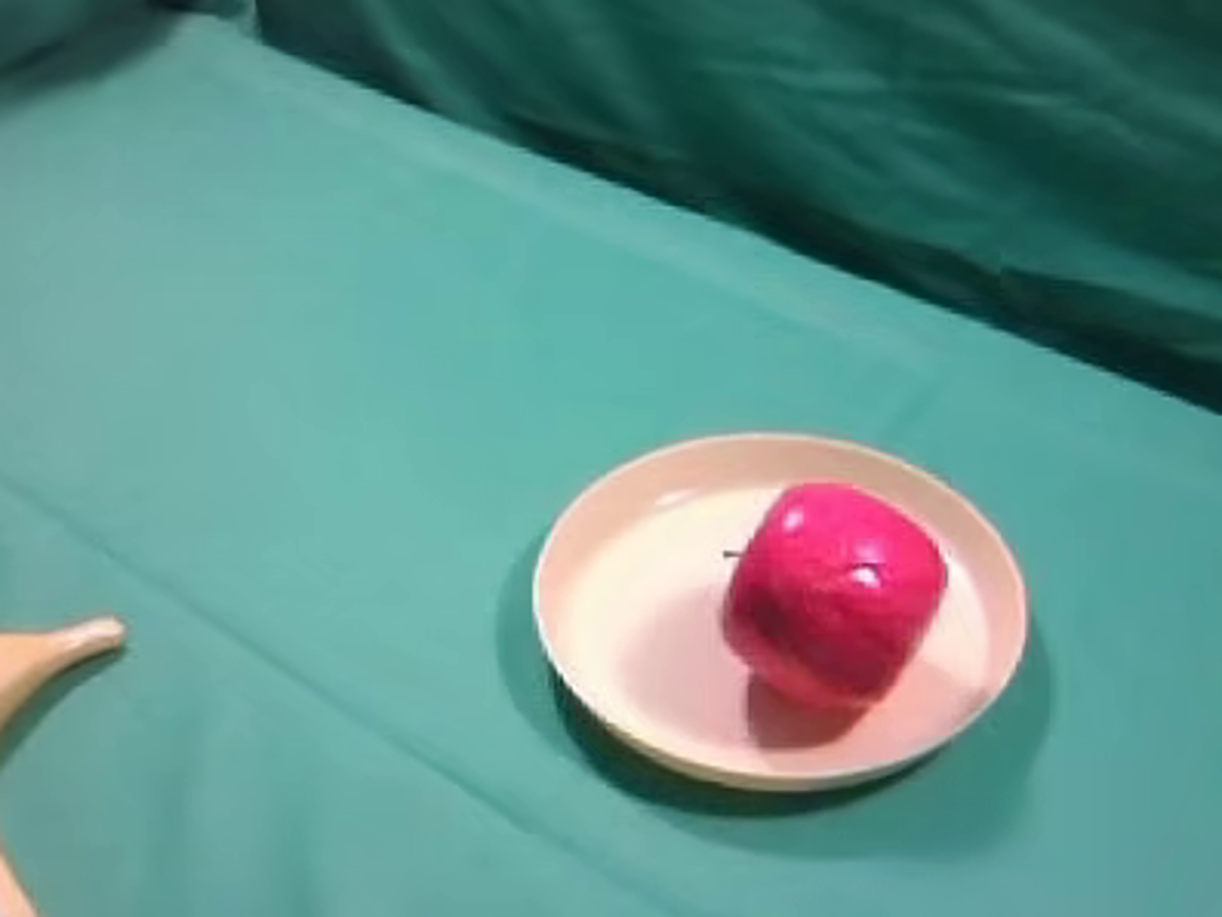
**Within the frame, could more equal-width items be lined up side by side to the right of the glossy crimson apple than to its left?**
No

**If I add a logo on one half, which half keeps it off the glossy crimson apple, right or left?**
Left

